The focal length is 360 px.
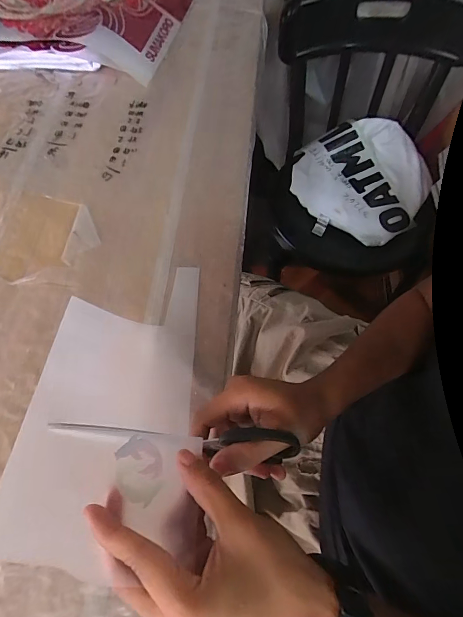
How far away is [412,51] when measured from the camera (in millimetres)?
761

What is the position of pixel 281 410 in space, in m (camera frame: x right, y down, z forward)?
(0.040, 0.081, 0.287)

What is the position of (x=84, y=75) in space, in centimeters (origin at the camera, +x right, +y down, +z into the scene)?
(-22.0, -34.8, 53.9)

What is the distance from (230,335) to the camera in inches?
14.37

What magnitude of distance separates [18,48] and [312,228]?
0.623 meters

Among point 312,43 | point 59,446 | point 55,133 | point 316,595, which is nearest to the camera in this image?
point 316,595

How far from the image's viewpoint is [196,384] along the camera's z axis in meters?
0.340

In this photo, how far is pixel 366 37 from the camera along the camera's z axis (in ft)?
2.477

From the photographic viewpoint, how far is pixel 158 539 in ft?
0.777

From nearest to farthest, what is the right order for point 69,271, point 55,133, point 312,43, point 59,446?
point 59,446, point 69,271, point 55,133, point 312,43

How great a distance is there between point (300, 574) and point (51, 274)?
1.169 feet

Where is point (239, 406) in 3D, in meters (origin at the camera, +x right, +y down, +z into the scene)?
(0.006, 0.078, 0.289)

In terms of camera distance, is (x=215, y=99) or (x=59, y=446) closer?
(x=59, y=446)

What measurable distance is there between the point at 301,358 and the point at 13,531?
458mm

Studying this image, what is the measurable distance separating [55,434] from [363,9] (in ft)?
2.965

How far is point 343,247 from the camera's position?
2.687 feet

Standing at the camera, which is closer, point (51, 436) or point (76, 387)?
point (51, 436)

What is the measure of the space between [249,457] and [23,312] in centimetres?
27.6

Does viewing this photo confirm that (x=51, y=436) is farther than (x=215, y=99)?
No

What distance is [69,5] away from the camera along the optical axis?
53.7 centimetres

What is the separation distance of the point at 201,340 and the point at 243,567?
0.644 ft

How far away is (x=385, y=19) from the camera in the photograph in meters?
0.726

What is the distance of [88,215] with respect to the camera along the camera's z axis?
42.5 cm
